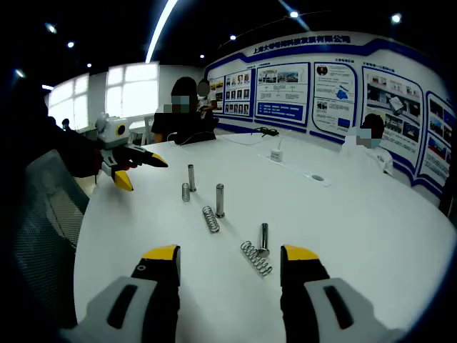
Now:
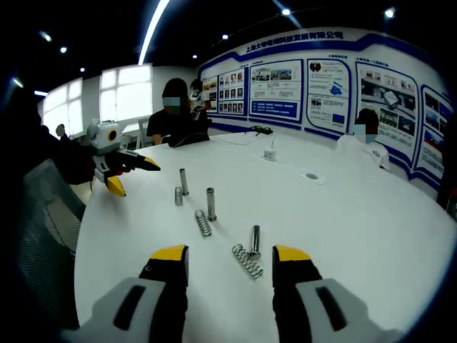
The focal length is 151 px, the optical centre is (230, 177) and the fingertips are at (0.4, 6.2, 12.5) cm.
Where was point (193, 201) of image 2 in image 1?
[200, 198]
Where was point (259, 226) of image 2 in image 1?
[267, 224]
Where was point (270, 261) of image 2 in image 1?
[279, 260]
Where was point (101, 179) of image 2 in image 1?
[107, 172]
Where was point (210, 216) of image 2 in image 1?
[218, 213]
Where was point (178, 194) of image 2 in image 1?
[186, 190]
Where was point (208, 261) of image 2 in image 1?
[215, 257]
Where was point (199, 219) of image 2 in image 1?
[207, 215]
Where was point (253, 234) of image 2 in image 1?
[262, 232]
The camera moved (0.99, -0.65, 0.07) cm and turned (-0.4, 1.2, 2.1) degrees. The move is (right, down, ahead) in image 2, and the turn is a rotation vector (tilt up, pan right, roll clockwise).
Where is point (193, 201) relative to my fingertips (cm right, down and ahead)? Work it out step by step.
Same point in image 1: (200, 198)
Lens distortion: small
With the camera's turn undone = (200, 198) rotated by (0.4, -1.2, -2.1) degrees = (198, 198)
Parallax in x = 198 − 193 = 5 px, too small to triangulate
Estimated depth ≈ 29.1 cm
Right of the camera ≈ -7.5 cm
Down from the camera ≈ 4.9 cm
Offset = (right, down, depth) − fingertips = (-7.5, 4.9, 29.1) − (0.4, 6.2, 12.5) = (-7.9, -1.3, 16.6) cm
Between the fingers? no
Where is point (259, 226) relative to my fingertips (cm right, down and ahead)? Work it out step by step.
Same point in image 1: (267, 224)
Lens distortion: small
With the camera's turn undone = (267, 224) rotated by (0.4, -1.2, -2.1) degrees = (265, 221)
Parallax in x = 265 − 259 = 6 px, too small to triangulate
Estimated depth ≈ 23.3 cm
Right of the camera ≈ 4.7 cm
Down from the camera ≈ 8.0 cm
Offset = (right, down, depth) − fingertips = (4.7, 8.0, 23.3) − (0.4, 6.2, 12.5) = (4.3, 1.8, 10.8) cm
Between the fingers? no
